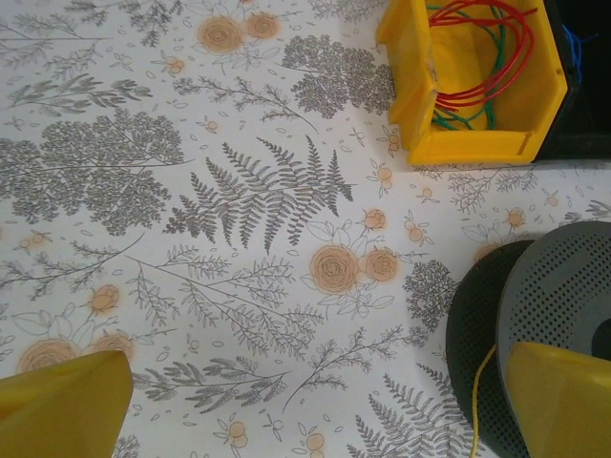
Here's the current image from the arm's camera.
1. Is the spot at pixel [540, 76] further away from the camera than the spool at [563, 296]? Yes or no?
Yes.
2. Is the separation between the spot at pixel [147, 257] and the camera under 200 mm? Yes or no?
No.
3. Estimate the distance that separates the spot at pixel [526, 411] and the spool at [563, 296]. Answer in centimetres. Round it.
22 cm.
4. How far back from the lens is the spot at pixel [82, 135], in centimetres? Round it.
30 cm.
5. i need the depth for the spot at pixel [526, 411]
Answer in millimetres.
85 mm.
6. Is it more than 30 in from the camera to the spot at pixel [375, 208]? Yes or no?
No.
